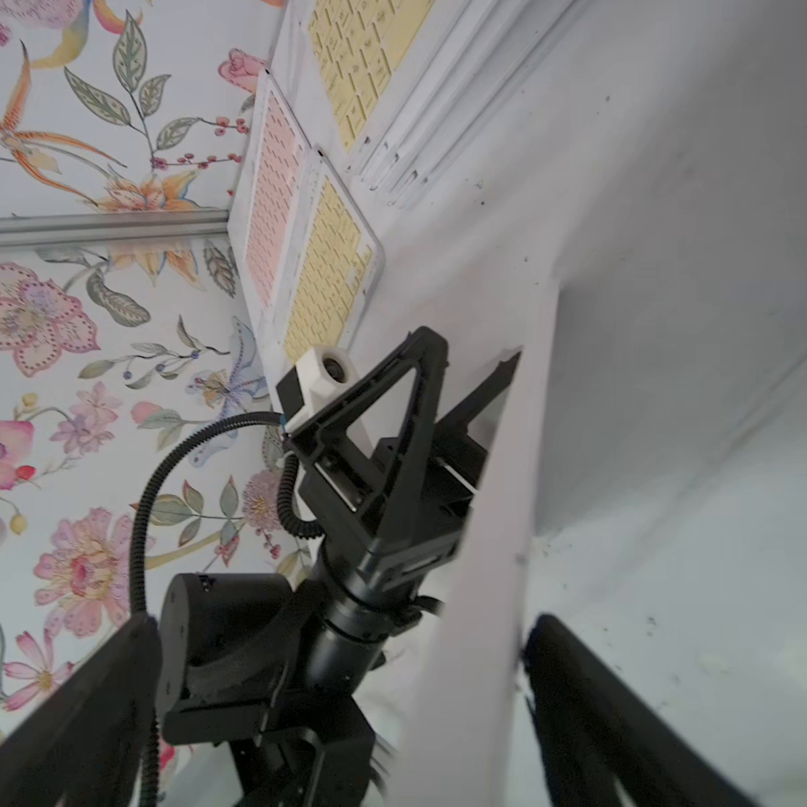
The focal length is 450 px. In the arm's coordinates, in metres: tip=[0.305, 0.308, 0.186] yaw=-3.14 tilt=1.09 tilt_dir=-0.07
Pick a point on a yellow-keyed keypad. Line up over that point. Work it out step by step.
Yellow-keyed keypad: pixel (361, 31)
Going straight down, the gripper lands at: (755, 446)
Error right in the image ~ -0.227 m
Error up in the image ~ 0.162 m
Image right, in the arm's axes = (cos(yaw), sin(yaw)) = (cos(-3.14), sin(-3.14)) = (-1.000, -0.002)
Image up, in the arm's axes = (-sin(yaw), cos(yaw)) = (0.002, -1.000)
Move = error right * image right + error up * image up = -0.227 * (-1.000, -0.002) + 0.162 * (0.002, -1.000) = (0.227, -0.162) m
Goal = tip + move = (0.305, 0.308) + (0.227, -0.162) = (0.532, 0.146) m
Distance to move = sqrt(0.227**2 + (-0.162)**2) = 0.279 m
Lined up before the move (within 0.02 m)? 0.279 >= 0.02, so no
